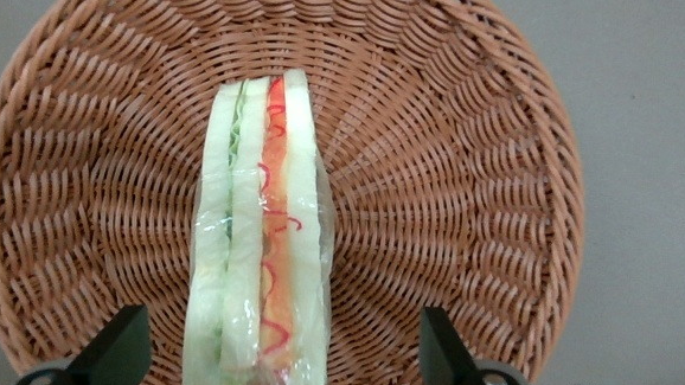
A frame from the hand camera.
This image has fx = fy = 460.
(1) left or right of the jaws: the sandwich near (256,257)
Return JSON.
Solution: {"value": "left"}
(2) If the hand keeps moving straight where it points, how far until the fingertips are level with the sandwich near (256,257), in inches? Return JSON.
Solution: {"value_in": 0.2}
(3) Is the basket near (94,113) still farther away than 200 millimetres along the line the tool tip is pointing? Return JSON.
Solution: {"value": false}
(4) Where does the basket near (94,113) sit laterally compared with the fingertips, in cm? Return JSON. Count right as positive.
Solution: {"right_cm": -10.9}
